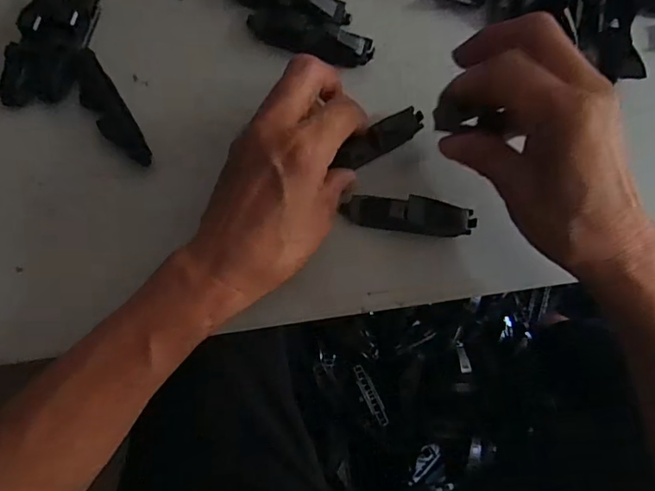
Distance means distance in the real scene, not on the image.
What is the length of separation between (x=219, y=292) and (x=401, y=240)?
124 millimetres

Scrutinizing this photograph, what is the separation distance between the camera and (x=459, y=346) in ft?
2.004

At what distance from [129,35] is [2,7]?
0.084 m

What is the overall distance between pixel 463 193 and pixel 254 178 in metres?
0.141

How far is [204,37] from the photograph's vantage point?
335 mm

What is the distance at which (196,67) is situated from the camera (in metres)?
0.334

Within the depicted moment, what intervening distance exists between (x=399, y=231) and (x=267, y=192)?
103 mm

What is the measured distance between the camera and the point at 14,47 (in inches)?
12.11

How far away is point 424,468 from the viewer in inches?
22.89

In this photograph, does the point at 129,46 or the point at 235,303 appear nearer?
the point at 235,303

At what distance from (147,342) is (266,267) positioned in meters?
0.073

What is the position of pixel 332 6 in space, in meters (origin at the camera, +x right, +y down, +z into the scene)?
(0.002, -0.151, 0.331)

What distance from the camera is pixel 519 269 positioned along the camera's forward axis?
1.033 ft

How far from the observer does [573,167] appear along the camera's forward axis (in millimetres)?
237

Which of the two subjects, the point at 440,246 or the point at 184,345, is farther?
the point at 440,246

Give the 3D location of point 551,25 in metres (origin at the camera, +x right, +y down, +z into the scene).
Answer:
(0.106, -0.104, 0.253)

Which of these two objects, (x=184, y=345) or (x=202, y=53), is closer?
(x=184, y=345)

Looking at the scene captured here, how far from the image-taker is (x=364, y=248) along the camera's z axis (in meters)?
0.318

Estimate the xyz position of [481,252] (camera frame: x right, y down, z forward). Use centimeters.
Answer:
(9.5, 0.5, 32.0)

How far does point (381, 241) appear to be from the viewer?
0.319 meters

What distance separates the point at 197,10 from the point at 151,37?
0.115ft
